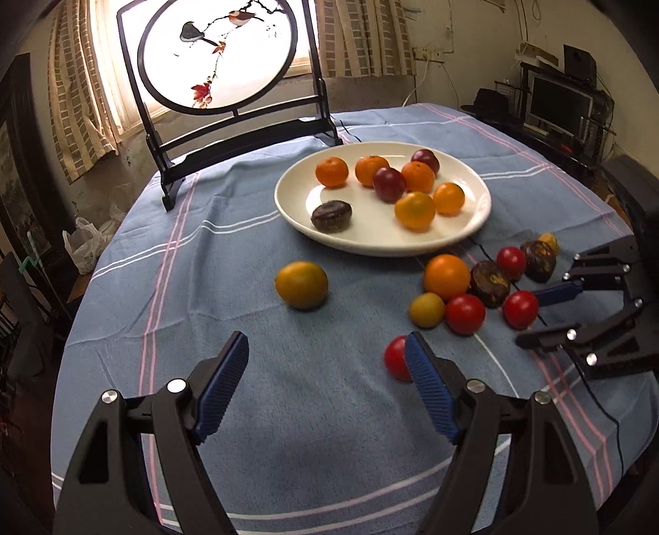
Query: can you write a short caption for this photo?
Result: robot grippers reach over a table with small round fruits scattered on and around a plate.
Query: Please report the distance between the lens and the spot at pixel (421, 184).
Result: 27.6 centimeters
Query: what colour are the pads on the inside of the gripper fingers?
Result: dark blue
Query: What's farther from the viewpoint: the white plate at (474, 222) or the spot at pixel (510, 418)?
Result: the white plate at (474, 222)
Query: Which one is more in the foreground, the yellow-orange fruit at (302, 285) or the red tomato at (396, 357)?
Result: the red tomato
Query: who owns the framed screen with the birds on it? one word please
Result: unknown
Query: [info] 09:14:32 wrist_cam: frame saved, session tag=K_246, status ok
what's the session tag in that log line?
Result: K_246
